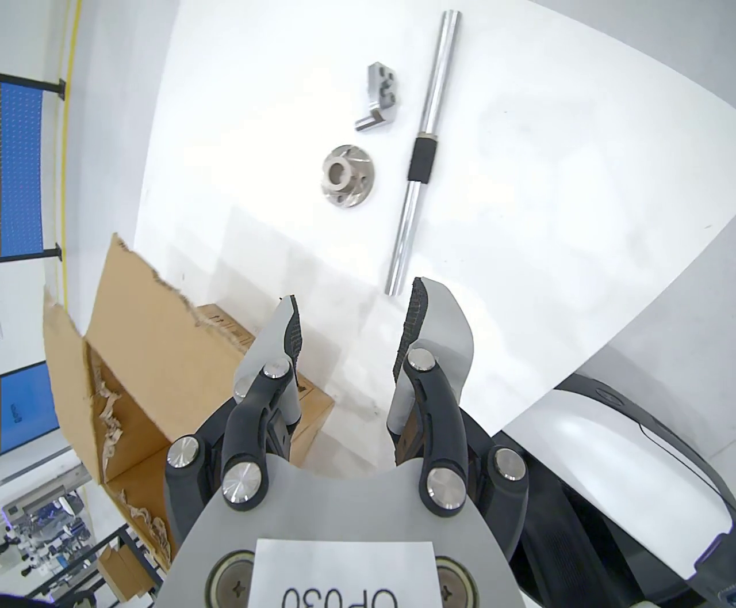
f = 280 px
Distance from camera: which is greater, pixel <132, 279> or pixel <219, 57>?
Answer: pixel <219, 57>
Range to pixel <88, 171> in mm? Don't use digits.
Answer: one thousand eight hundred six millimetres
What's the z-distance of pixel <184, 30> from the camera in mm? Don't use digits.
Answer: three hundred thirty-three millimetres
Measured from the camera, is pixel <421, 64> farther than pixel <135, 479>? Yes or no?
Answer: no
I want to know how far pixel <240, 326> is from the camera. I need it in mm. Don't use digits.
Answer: three hundred ninety-nine millimetres
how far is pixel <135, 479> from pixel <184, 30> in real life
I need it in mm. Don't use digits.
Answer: six hundred fifty-eight millimetres
